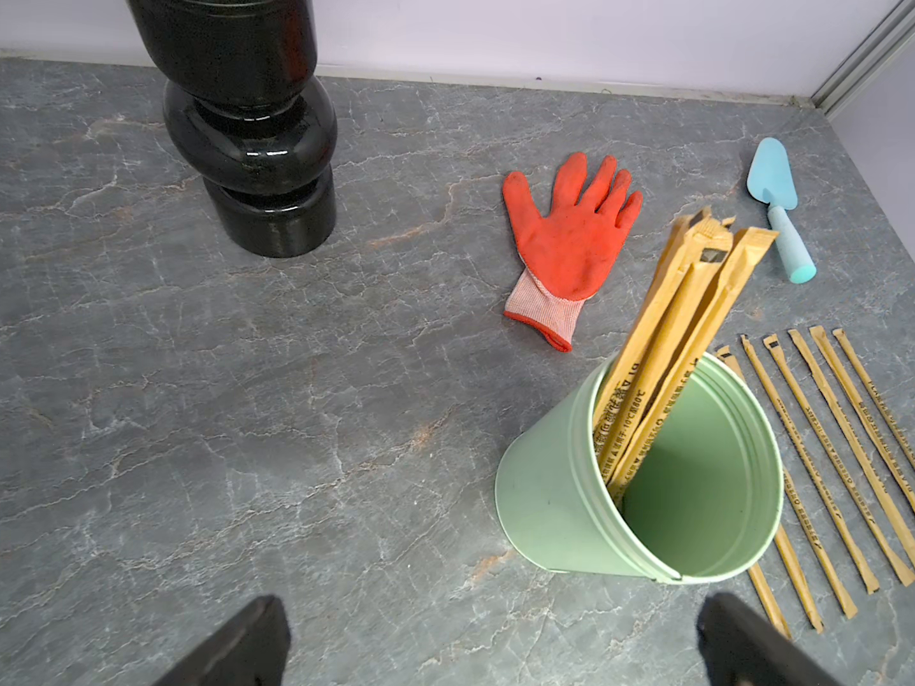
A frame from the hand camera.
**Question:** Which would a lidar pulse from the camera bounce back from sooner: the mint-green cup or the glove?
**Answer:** the mint-green cup

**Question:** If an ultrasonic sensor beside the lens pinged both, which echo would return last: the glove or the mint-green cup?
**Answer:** the glove

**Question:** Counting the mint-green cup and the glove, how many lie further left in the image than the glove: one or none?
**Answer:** none

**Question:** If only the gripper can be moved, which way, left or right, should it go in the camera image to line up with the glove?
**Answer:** right

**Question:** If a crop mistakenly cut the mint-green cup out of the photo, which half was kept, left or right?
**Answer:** left

